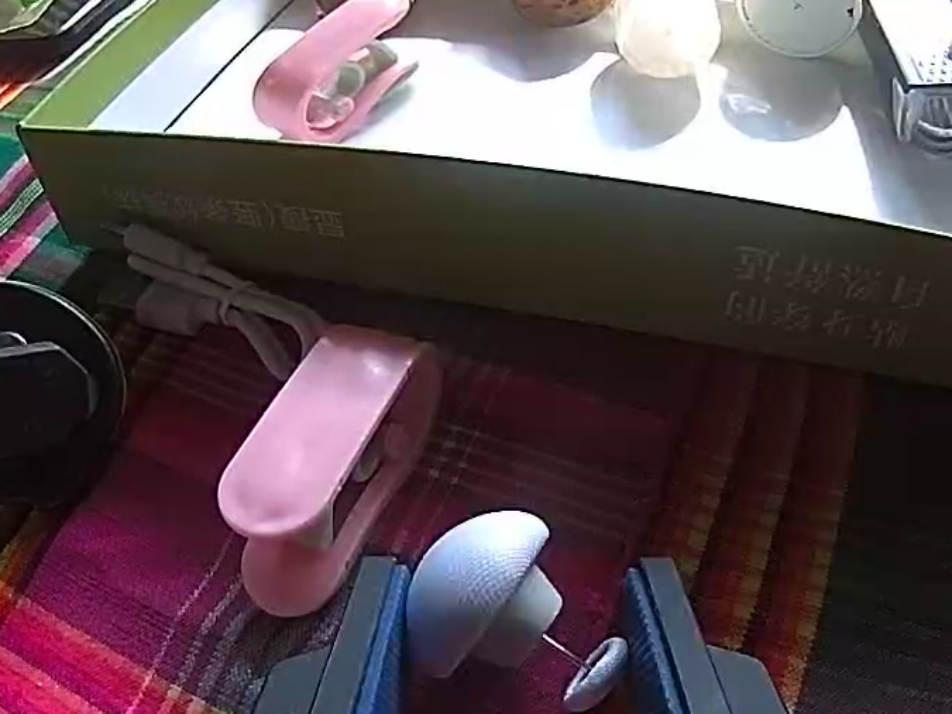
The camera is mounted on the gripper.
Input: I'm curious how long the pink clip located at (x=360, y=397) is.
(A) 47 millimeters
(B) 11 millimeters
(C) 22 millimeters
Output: A
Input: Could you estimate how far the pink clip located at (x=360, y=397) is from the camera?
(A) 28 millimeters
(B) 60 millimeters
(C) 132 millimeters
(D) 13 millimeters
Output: C
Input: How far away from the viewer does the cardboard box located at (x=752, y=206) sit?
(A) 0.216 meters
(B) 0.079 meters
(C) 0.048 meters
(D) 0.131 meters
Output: D
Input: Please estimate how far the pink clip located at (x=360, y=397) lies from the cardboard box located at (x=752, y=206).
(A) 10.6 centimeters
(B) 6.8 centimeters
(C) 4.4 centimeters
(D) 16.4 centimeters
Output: B
